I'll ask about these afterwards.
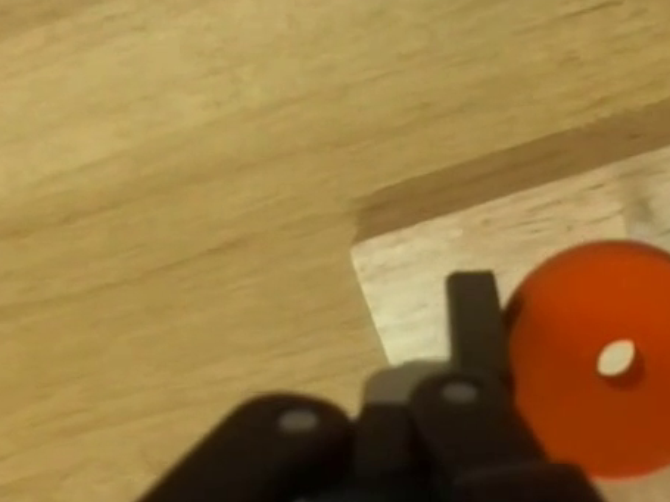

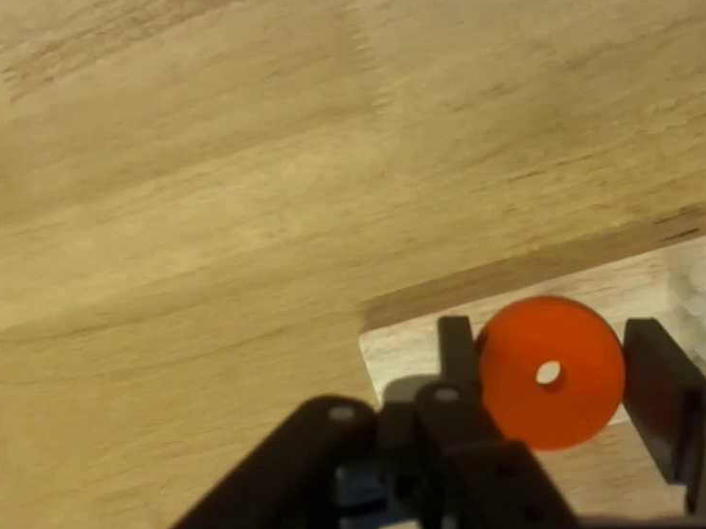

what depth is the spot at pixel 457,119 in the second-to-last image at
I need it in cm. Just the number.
25.8
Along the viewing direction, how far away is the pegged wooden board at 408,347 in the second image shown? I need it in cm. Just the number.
24.2
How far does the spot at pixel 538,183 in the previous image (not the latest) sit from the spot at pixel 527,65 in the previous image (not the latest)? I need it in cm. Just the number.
2.8
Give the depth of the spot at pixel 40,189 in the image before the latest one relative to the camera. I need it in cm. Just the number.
28.7
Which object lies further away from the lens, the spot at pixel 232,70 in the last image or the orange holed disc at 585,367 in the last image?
spot at pixel 232,70 in the last image
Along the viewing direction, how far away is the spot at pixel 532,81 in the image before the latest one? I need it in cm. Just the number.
25.2
